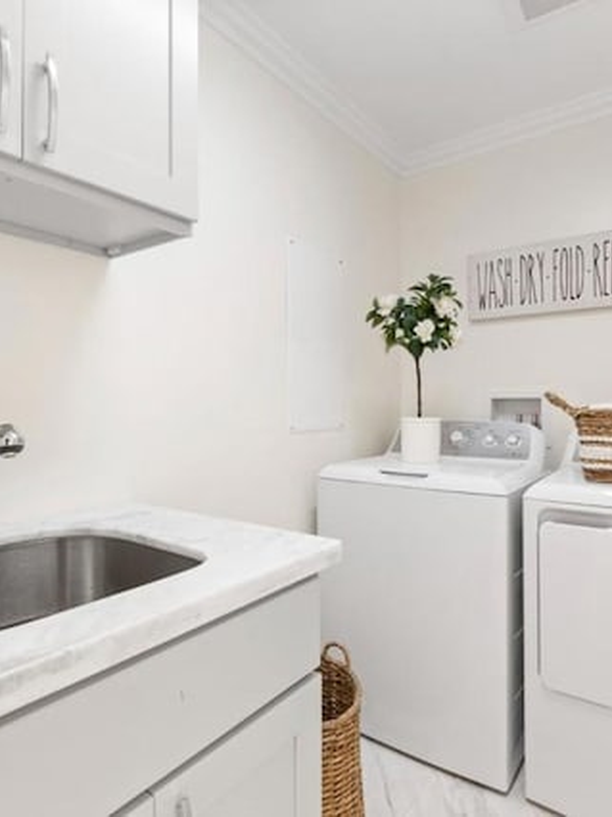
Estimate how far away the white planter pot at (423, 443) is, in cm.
210.9
